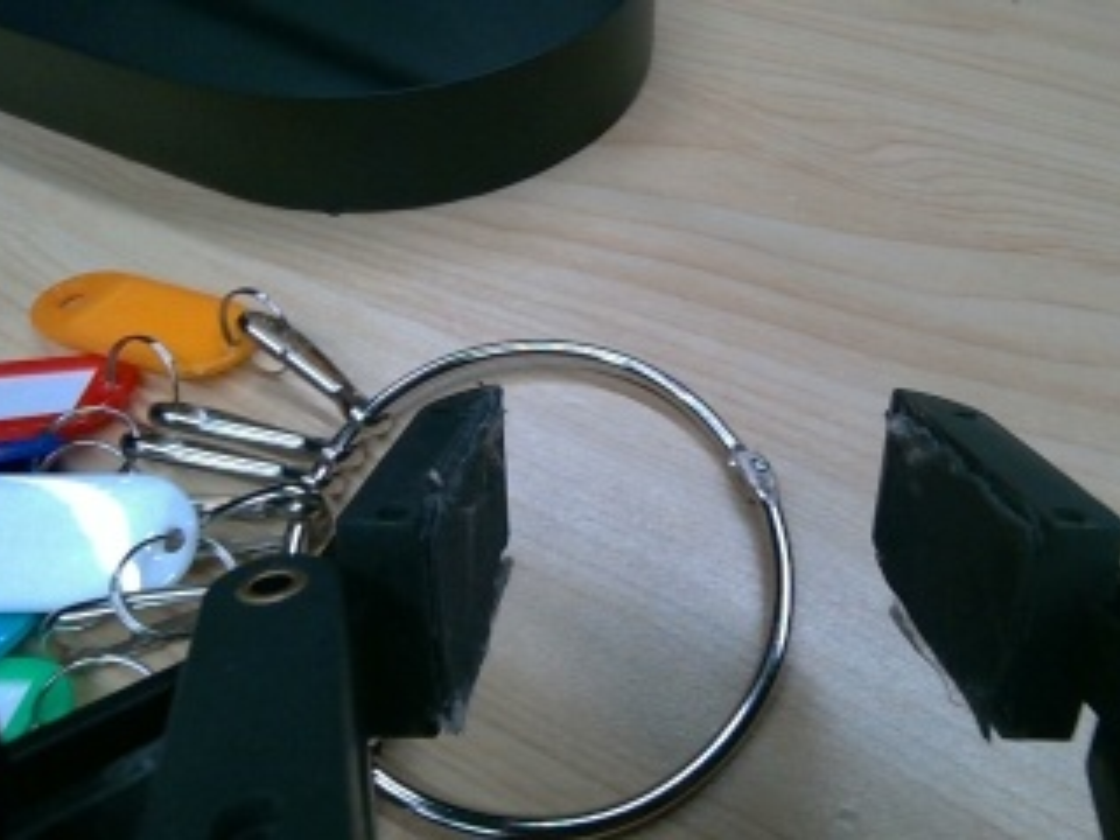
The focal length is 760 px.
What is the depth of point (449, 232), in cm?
17.7
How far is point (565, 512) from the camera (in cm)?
13.8
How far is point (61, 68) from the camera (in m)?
0.169
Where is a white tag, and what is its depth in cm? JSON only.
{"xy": [12, 544], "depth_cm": 11.7}
